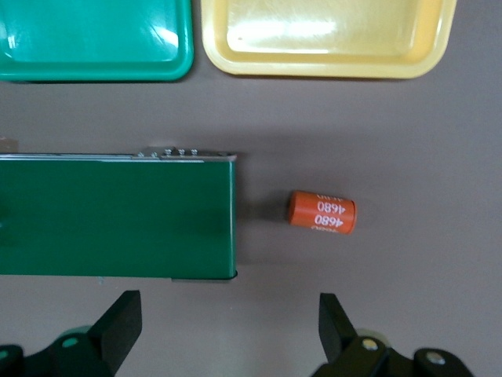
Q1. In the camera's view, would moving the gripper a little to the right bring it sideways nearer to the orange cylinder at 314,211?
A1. yes

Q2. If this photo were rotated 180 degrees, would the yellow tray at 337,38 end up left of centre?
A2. yes

